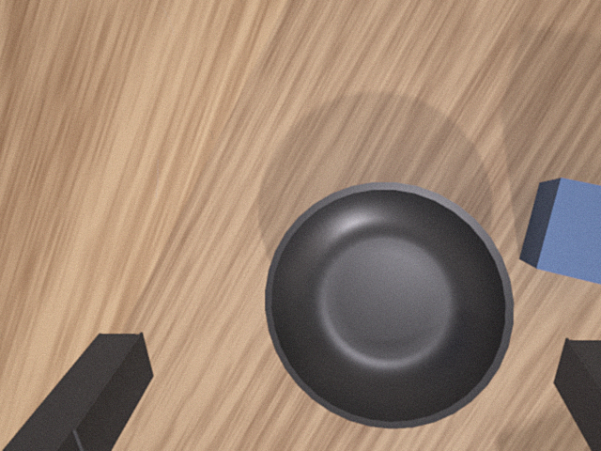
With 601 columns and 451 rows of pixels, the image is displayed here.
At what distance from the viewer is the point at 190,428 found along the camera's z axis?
21.8 centimetres

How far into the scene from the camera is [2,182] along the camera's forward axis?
244mm

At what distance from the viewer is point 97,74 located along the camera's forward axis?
0.225m

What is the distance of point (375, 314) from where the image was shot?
185 millimetres

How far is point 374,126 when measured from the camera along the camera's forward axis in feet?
0.609

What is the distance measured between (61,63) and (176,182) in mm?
89

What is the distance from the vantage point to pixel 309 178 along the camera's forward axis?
0.195 m

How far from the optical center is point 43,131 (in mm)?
235

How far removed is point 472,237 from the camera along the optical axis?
0.161m

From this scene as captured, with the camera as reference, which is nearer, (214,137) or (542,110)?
(542,110)

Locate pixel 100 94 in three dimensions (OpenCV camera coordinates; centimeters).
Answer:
(-9.9, -6.6, 22.5)

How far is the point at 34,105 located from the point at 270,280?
162mm

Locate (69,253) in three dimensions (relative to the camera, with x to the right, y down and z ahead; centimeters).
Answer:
(-11.9, 1.5, 23.4)

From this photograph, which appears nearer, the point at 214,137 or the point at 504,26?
the point at 504,26

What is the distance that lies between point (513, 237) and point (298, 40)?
128 millimetres

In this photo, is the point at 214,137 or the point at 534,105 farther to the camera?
the point at 214,137

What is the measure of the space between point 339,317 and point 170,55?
0.148m

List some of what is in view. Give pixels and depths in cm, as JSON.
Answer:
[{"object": "bowl", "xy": [389, 305], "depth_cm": 18.3}, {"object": "block", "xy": [593, 233], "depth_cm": 13.7}]
